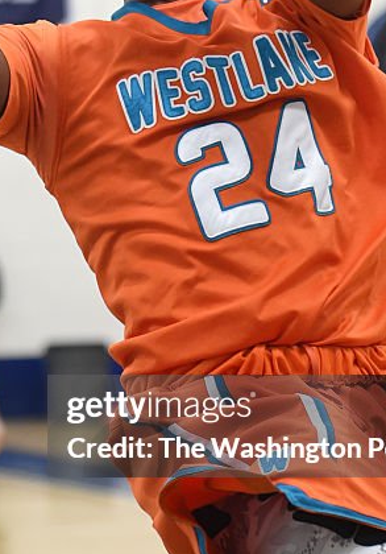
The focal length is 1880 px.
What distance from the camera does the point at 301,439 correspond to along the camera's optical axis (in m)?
2.53

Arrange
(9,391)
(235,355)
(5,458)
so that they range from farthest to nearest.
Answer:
(9,391)
(5,458)
(235,355)

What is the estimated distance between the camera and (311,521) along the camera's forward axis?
2.50m

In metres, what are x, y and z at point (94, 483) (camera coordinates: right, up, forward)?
(-0.68, -1.41, 12.91)

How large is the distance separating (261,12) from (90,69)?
10.5 inches

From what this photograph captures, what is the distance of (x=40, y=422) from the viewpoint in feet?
56.0

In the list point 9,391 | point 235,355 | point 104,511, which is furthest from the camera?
point 9,391

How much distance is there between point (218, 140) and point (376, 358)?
0.38 m

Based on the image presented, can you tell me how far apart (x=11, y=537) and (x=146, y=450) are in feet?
25.8

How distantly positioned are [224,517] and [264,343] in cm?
26

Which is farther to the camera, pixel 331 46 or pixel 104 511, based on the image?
pixel 104 511

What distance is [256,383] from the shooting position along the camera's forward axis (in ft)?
8.52

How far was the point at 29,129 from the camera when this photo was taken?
108 inches

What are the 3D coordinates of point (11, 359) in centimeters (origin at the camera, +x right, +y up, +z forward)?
(-166, -75, 1718)

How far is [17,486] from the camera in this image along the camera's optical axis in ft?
41.6

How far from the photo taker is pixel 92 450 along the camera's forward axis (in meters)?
3.02

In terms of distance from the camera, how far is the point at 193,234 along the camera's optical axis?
8.65 feet

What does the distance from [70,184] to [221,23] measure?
0.32 m

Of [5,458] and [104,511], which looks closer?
[104,511]

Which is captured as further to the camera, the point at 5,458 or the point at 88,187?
the point at 5,458

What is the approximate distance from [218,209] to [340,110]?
256mm

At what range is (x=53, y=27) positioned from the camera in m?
2.82

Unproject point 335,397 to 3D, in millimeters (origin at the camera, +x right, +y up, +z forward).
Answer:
(196, -166, 2612)
